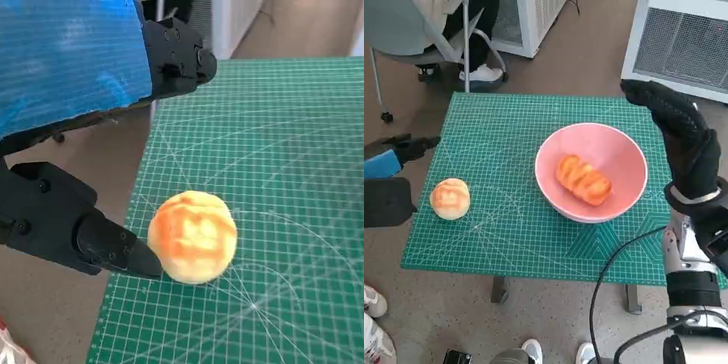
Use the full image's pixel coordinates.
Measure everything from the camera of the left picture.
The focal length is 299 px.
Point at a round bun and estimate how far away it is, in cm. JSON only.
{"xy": [193, 236], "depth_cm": 21.4}
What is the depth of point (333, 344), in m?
0.20
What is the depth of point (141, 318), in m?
0.23
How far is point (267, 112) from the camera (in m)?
0.35
